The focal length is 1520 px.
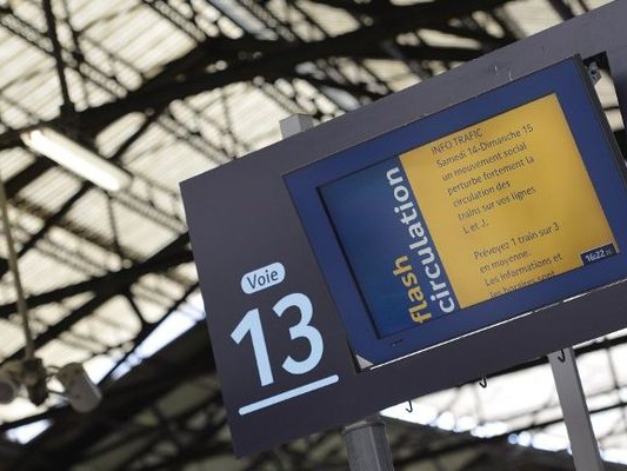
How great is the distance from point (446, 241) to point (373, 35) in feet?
45.2

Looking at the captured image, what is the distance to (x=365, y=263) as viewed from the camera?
248 inches

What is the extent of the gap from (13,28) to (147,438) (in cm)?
1664

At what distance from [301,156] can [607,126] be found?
4.66ft

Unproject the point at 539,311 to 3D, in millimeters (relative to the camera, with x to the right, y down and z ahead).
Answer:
(896, 301, 6038)

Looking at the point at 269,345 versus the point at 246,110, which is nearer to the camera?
the point at 269,345

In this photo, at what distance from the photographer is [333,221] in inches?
252

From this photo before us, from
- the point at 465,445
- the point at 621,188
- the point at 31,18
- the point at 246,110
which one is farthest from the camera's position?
the point at 465,445

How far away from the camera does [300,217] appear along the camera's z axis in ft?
21.3

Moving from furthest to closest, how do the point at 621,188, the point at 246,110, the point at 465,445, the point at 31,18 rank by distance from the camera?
the point at 465,445
the point at 246,110
the point at 31,18
the point at 621,188

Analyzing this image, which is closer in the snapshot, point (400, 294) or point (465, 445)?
point (400, 294)

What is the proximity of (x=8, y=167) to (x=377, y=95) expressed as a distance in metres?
6.39

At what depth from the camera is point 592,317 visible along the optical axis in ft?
19.6

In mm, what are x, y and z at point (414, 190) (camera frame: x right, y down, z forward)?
(412, -185, 6205)

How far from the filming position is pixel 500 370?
6.19 meters

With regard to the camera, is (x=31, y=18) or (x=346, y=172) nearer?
(x=346, y=172)

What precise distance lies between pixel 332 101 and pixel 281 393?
70.3 feet

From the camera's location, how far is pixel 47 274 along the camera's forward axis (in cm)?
2903

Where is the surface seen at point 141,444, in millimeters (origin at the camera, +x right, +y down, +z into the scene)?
(-4259, 5178, 37807)

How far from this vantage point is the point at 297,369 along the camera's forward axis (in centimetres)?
652

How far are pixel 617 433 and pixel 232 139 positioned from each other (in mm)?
18323

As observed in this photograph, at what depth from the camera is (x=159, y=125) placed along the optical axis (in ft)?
89.1

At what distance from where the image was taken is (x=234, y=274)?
681 cm
